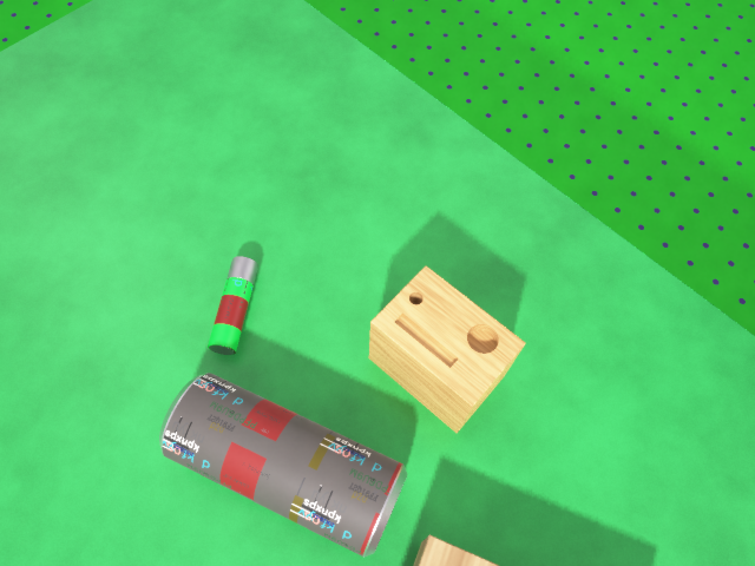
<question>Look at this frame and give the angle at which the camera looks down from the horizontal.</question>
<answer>63°</answer>
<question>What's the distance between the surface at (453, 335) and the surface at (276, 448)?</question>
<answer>12 cm</answer>
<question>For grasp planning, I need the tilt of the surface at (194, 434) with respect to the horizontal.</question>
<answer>25°</answer>
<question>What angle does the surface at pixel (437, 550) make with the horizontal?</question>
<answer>0°</answer>
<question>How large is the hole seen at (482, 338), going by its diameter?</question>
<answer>2 cm</answer>
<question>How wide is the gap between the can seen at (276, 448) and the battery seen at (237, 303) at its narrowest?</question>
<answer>2 cm</answer>
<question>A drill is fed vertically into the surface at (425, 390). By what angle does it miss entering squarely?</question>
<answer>90°</answer>
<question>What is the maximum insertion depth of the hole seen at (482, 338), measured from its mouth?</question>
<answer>1 cm</answer>
